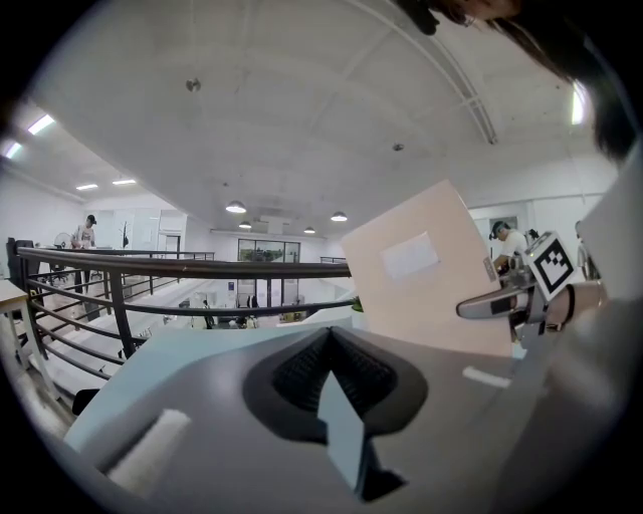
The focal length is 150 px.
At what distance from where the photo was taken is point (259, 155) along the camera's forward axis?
2797 millimetres

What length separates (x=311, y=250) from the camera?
6.606m

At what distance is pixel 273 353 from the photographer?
0.069 metres

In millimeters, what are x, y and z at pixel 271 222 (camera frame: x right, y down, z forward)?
(-1936, -1192, 5479)

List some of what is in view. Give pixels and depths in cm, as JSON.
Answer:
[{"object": "raised folder", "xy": [432, 261], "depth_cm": 21.7}]

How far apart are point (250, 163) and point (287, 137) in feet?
3.675

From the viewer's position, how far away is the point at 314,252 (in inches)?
259.73

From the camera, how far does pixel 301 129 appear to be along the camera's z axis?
2.296 m

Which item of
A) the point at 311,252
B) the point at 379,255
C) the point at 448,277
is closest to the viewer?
the point at 448,277

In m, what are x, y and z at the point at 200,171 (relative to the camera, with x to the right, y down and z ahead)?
(-2.980, -2.016, 2.797)

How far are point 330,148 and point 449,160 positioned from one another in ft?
9.494

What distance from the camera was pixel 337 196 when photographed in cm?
455.4

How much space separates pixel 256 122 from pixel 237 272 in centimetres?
290.8

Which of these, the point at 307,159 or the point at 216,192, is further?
the point at 216,192

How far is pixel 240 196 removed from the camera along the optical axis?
412.9 centimetres

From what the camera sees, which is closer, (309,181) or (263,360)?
(263,360)

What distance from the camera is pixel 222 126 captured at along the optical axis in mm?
1922

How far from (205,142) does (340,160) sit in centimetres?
290.2
